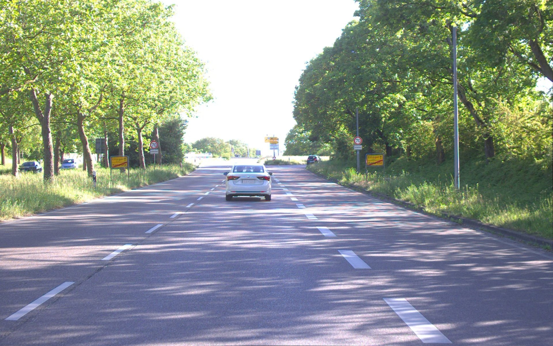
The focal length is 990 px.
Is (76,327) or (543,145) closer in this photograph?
(76,327)

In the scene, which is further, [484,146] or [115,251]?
[484,146]

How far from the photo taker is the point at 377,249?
18591 millimetres

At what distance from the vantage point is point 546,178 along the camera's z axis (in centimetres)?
3197

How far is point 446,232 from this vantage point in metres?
23.0

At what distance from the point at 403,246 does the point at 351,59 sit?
143 feet

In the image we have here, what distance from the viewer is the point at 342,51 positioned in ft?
238

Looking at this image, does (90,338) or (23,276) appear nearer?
(90,338)

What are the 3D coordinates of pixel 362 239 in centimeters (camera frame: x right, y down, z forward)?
(187, 147, 2098)

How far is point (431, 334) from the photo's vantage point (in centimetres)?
927

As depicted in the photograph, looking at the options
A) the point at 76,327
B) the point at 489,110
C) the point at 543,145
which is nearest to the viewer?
the point at 76,327

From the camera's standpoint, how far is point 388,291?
1239 centimetres

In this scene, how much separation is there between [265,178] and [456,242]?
17490 millimetres

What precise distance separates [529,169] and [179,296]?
25567 millimetres

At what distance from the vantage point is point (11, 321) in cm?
987

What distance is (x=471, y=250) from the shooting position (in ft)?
60.6

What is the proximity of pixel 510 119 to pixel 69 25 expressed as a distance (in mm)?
16181

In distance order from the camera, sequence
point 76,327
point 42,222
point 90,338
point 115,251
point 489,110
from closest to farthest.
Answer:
point 90,338, point 76,327, point 115,251, point 42,222, point 489,110

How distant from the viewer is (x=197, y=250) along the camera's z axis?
1815cm

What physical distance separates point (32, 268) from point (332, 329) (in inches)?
262

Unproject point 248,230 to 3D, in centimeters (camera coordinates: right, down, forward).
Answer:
(-63, 144, 2344)

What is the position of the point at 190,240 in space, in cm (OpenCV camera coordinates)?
(-174, 145, 2050)

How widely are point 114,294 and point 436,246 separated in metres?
9.14
